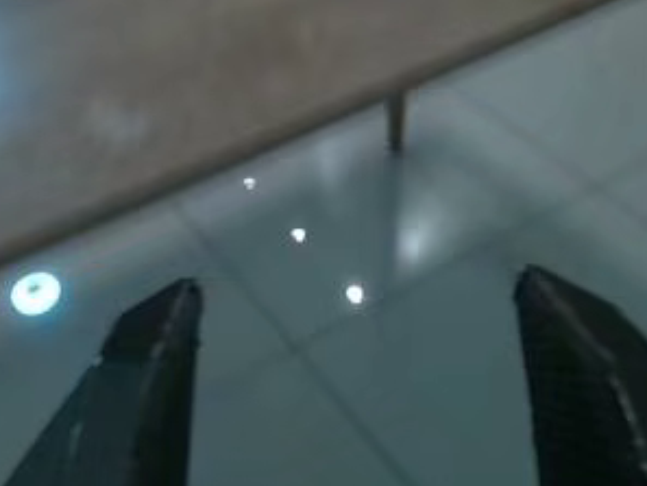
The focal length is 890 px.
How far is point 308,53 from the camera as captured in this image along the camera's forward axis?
0.333 m

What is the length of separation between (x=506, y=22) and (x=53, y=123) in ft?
0.584

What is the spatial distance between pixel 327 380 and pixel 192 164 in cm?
78.8

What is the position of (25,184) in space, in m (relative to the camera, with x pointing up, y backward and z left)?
(0.019, -0.279, 0.095)

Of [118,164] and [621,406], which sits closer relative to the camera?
[621,406]

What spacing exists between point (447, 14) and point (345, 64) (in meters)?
0.055

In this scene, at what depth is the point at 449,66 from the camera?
336 mm

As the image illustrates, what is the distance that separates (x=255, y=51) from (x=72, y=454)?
0.895ft

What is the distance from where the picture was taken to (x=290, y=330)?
110.7cm

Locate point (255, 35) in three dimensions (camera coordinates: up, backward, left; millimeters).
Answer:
(81, -342, 26)

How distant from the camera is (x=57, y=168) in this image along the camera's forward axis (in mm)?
284

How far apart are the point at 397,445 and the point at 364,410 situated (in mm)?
56

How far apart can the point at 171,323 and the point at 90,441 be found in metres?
0.029

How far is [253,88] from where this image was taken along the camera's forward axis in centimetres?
31.6

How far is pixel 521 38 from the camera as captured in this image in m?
0.351

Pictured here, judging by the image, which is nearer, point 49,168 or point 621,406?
point 621,406

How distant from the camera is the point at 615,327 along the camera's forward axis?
9.6cm

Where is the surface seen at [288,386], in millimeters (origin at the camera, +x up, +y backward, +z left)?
(-166, -1045, 41)

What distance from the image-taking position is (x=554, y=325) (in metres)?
0.096

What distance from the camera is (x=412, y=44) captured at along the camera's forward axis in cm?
33.7
